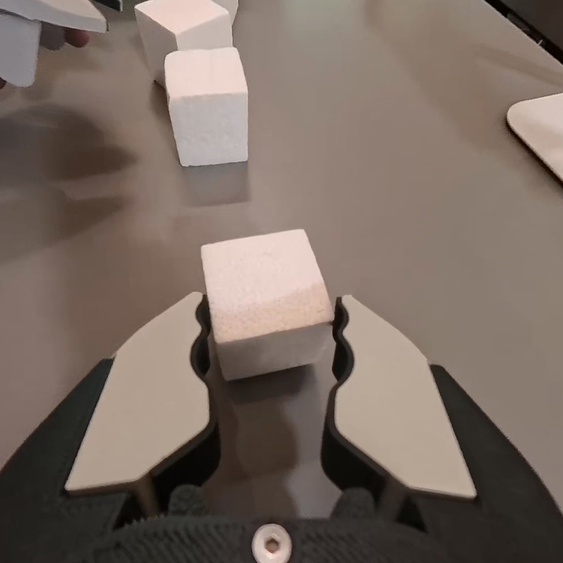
- So how far away from us is the surface at (155, 412) in this picture?
1. 5 inches
2. 3 inches
- 2
- If you measured from the camera, would the surface at (45, 128) or the surface at (437, 482) be closer?
1. the surface at (45, 128)
2. the surface at (437, 482)
- 2
- How far away from the viewer does the surface at (330, 377) sit?
1. 4 inches
2. 7 inches
- 2
- Depth of the surface at (91, 514) from the viewer?
1. 4 inches
2. 2 inches
- 2
- Compute the depth of the surface at (462, 357) in camera coordinates.
1. 7 inches
2. 11 inches
- 1
- How far off is the surface at (329, 434) from whoever took this picture?
1. 8 inches
2. 3 inches
3. 5 inches
- 2
- Please give distance of the surface at (330, 377) from the surface at (91, 514).
1. 4 inches
2. 5 inches
3. 2 inches
- 2
